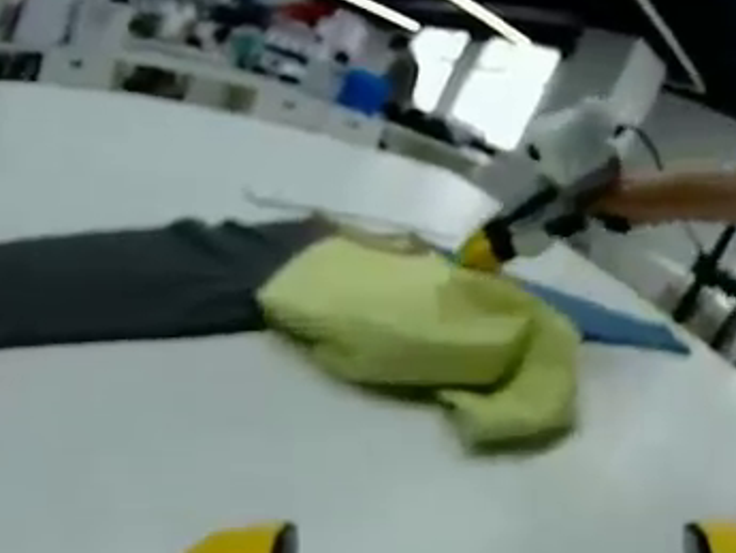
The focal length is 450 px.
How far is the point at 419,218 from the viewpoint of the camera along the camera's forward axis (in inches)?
24.84

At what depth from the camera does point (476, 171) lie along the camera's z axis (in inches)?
108.41

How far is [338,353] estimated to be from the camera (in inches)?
9.70

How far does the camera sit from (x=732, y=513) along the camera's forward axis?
0.696 feet

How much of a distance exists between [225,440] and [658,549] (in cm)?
22.6

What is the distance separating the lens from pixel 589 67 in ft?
12.751

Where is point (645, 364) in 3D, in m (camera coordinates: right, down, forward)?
(0.310, 0.095, 0.435)

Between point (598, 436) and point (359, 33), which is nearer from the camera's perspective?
point (598, 436)

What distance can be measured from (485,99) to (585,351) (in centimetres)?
566.7

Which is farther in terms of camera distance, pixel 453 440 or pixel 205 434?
pixel 453 440

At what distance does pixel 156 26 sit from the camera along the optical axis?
4637 millimetres

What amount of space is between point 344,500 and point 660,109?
5.540 m

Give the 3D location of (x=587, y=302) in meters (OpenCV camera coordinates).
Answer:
(0.297, 0.031, 0.566)

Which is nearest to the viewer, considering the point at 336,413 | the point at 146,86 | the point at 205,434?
the point at 205,434

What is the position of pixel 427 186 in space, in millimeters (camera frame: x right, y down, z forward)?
(116, -183, 912)

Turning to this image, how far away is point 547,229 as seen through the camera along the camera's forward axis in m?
0.366

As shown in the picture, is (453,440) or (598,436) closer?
(453,440)

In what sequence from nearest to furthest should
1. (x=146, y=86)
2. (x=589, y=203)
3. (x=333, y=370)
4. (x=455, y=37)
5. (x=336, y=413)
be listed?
(x=336, y=413), (x=333, y=370), (x=589, y=203), (x=146, y=86), (x=455, y=37)

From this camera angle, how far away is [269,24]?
17.856ft

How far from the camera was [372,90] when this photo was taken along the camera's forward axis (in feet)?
8.530

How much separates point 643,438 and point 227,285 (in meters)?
0.317

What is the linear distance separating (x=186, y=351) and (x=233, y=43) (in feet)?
19.659

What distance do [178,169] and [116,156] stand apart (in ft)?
0.263
